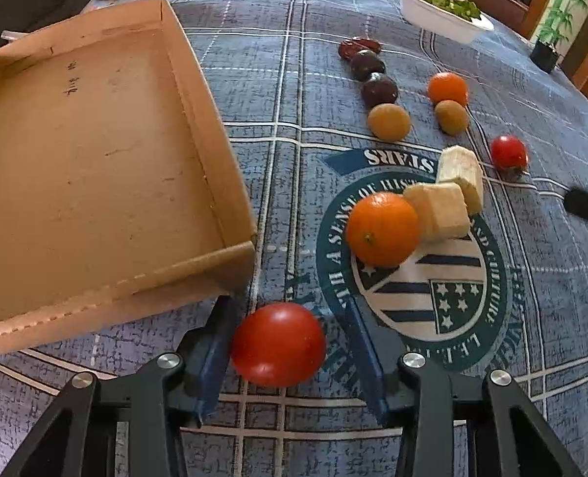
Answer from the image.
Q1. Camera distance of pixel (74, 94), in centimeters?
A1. About 17.0 centimeters.

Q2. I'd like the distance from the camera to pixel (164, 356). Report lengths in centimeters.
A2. About 7.8 centimeters.

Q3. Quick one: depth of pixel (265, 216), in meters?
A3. About 0.148 meters.

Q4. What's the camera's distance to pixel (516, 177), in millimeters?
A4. About 193 millimeters.

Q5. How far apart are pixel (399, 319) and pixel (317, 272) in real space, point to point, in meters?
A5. About 0.045 meters.

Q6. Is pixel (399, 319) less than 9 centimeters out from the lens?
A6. Nope.

